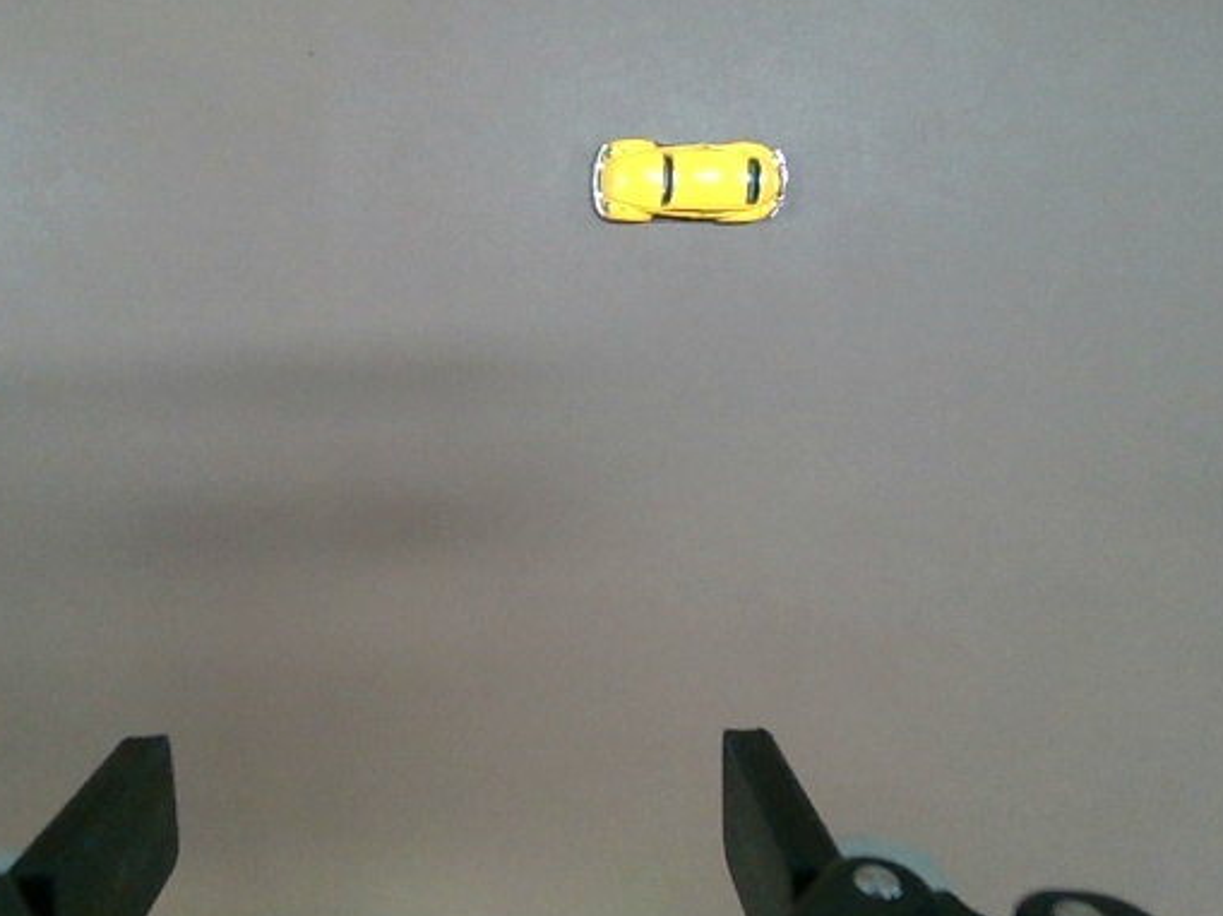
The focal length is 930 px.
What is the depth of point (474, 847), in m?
0.647
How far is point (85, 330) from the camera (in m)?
0.591
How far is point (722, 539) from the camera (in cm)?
59.8
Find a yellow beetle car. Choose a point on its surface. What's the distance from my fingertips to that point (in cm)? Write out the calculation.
Where the fingertips would meet: pixel (451, 746), depth ≈ 16.4 cm
Yellow beetle car: pixel (647, 181), depth ≈ 52.7 cm
Ahead = object depth - fingertip depth = 52.7 - 16.4 = 36.3 cm
Right of the fingertips ≈ 8.7 cm
Down from the fingertips ≈ -18.8 cm
Total distance = sqrt(ahead^2 + right^2 + down^2) = sqrt(36.3^2 + 8.7^2 + (-18.8)^2) = 41.8 cm
